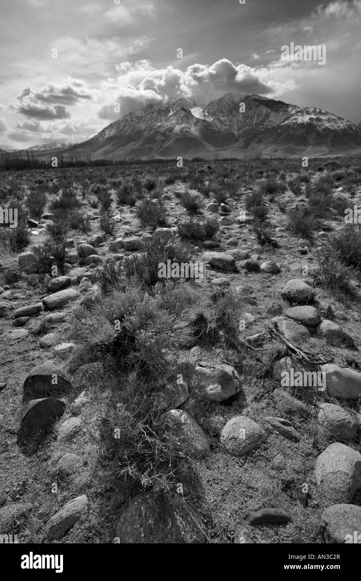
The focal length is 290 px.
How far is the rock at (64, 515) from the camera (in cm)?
171.7
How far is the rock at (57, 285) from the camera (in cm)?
453.9
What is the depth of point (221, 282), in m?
4.492
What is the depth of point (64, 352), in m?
3.045
